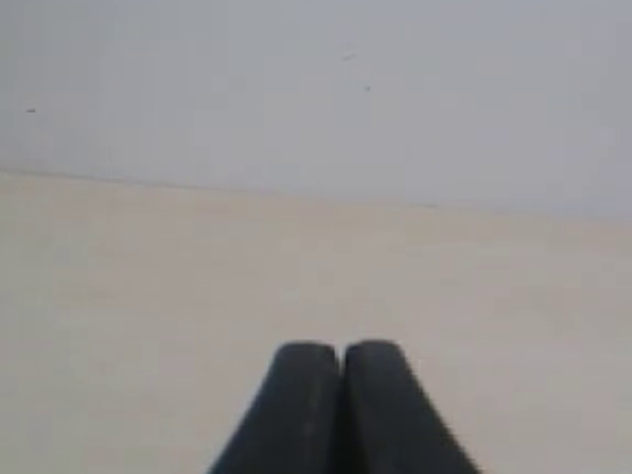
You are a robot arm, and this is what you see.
Seen from the camera, the point at (531, 468) lies at a depth of 19.3 inches.
distance from the point at (1, 217) to the point at (448, 272) is roughly 10.4 inches
The 3D distance between the point at (227, 470) and the point at (84, 18) comes to 23.1 inches.
The photo places the point at (197, 422) at a depth of 19.5 inches.
The point at (1, 217) sits 25.5 inches from the camera.
Between the point at (406, 73) and the point at (227, 470), the more distant from the lens is the point at (406, 73).
The range from the camera to the point at (84, 18) is 25.3 inches.
Relative to the camera, the point at (448, 272) sits at a depth of 25.3 inches.
